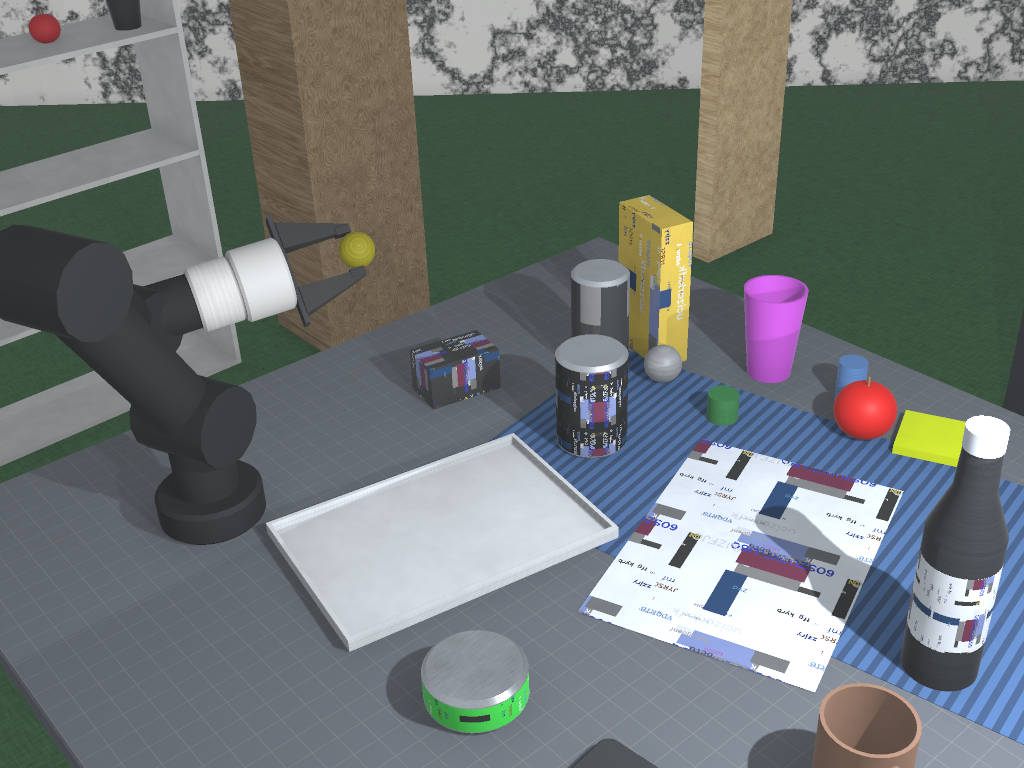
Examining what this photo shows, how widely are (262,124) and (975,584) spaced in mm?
2172

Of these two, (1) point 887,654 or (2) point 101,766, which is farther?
(1) point 887,654

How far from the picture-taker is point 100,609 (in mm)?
1066

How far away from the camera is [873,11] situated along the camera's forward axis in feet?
14.394

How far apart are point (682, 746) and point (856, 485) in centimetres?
38.5

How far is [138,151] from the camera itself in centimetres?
260.7

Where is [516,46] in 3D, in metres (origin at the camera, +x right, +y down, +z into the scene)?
(0.017, -1.267, 4.491)

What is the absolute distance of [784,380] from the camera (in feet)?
4.445

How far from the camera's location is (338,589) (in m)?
1.072

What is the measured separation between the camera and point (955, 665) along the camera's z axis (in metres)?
0.932

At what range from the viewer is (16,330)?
2.482m

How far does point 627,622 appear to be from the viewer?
1.026 metres

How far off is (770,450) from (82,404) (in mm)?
1944

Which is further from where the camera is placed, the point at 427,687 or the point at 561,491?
the point at 561,491

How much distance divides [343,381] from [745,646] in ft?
1.951

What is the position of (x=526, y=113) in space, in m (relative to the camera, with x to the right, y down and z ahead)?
(0.053, -0.990, 4.378)

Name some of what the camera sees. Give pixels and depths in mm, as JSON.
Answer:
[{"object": "box", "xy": [656, 273], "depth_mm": 1328}, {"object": "can", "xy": [600, 299], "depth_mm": 1317}]

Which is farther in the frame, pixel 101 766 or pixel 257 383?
pixel 257 383
